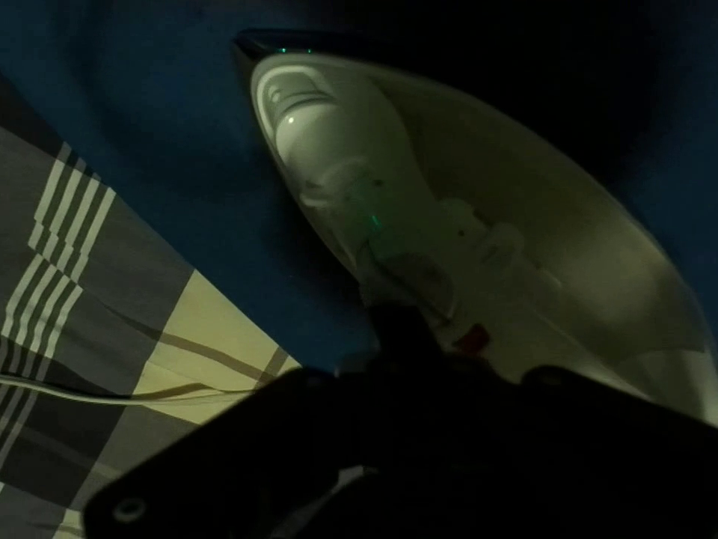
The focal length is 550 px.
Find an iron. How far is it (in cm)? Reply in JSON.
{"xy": [312, 142], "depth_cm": 20.1}
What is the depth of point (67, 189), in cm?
32.1
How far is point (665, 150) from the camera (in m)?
0.267
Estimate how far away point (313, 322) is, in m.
0.342
